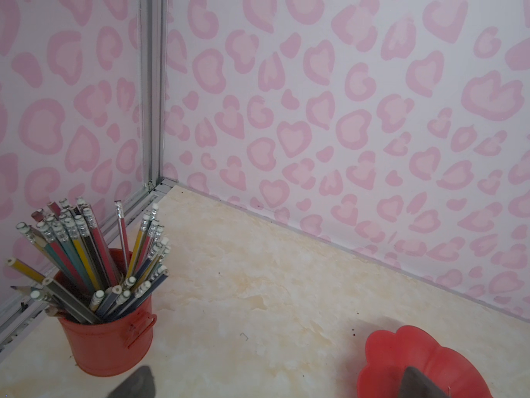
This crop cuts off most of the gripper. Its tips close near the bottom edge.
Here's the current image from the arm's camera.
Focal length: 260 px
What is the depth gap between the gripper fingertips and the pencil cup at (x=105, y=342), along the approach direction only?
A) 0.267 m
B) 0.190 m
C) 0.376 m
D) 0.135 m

D) 0.135 m

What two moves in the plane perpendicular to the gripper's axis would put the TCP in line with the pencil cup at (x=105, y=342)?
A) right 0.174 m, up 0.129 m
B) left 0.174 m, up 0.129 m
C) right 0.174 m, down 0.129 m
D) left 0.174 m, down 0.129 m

D) left 0.174 m, down 0.129 m

